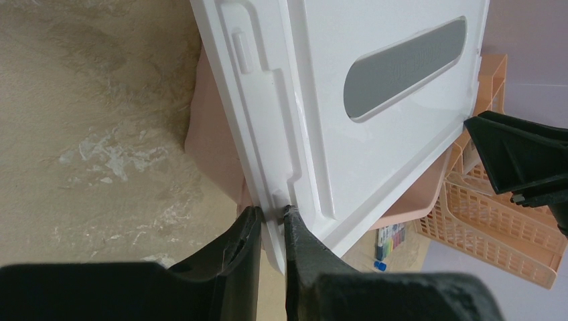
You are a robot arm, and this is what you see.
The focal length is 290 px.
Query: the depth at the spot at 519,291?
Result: 730 mm
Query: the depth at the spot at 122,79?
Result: 222 mm
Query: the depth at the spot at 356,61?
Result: 166 mm
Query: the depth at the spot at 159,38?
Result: 231 mm
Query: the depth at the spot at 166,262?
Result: 288 mm
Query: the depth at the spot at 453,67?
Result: 255 mm
